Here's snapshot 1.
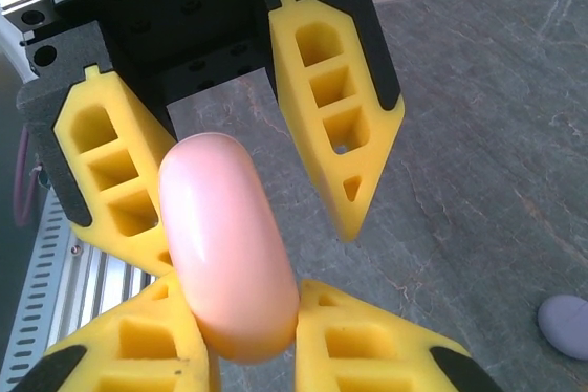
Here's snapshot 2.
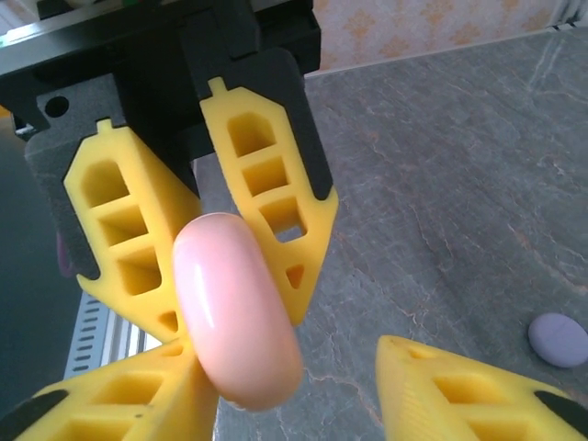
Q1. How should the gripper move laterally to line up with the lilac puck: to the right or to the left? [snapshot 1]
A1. Right.

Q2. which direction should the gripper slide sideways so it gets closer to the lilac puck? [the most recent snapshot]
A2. Right.

